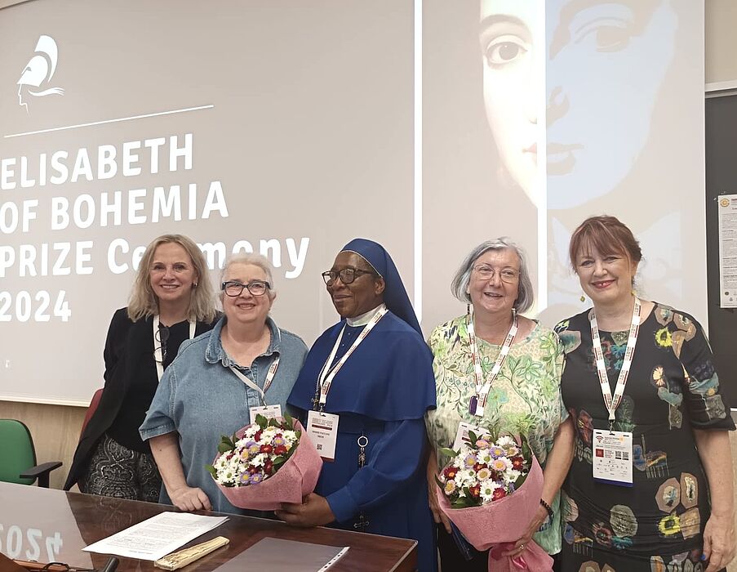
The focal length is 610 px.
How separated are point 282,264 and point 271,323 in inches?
39.1

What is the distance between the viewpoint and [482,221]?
2.99 metres

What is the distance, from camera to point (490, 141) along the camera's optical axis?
2.99 m

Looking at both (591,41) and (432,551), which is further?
(591,41)

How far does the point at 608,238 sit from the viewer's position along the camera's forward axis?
7.35ft

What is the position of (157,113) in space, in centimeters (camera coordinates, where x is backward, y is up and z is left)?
(-391, 111, 137)

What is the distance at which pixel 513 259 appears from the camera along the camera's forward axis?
2311 mm

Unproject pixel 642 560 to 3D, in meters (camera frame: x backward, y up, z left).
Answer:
(-2.08, -0.94, -0.94)

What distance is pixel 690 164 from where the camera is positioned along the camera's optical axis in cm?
262

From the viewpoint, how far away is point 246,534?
1788 mm

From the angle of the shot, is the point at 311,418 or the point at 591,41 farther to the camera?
the point at 591,41

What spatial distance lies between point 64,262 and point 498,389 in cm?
326

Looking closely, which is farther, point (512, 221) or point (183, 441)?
point (512, 221)

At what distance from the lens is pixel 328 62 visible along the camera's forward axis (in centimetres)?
338

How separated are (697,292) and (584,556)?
1211 millimetres

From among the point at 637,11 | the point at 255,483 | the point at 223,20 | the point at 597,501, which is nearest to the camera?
the point at 255,483

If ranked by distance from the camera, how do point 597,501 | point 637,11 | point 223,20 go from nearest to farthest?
1. point 597,501
2. point 637,11
3. point 223,20

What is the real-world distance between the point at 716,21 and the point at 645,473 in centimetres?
199

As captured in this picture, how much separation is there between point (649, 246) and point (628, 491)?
111 cm

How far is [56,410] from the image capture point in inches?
162

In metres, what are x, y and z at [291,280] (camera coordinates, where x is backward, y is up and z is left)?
(-3.46, 0.03, 0.44)

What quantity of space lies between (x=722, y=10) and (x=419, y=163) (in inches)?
58.9

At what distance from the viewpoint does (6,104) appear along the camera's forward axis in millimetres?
4469
